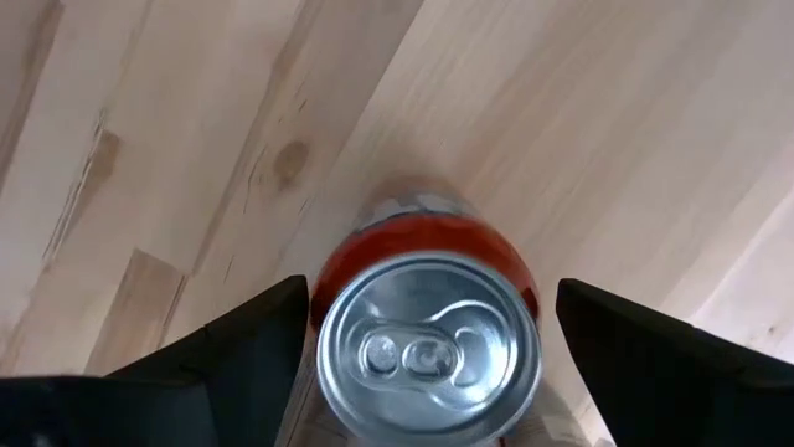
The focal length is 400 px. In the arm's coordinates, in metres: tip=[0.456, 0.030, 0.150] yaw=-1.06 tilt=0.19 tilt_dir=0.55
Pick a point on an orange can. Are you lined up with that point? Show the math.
Orange can: pixel (427, 348)
Where the gripper would land: (443, 291)
Error right in the picture ≈ -0.005 m
Error up in the picture ≈ -0.010 m
Picture right, in the arm's axes = (cos(yaw), sin(yaw)) = (cos(-1.06), sin(-1.06)) = (0.489, -0.872)
Picture up, in the arm's axes = (-sin(yaw), cos(yaw)) = (0.872, 0.489)
Move = error right × picture right + error up × picture up = -0.005 × (0.489, -0.872) + (-0.010) × (0.872, 0.489) = (-0.011, -0.001) m
Goal = tip + move = (0.456, 0.030) + (-0.011, -0.001) = (0.445, 0.029) m
Distance to move = √((-0.011)² + (-0.001)²) = 0.011 m
Lined up (within 0.02 m)? 0.011 < 0.02, so yes
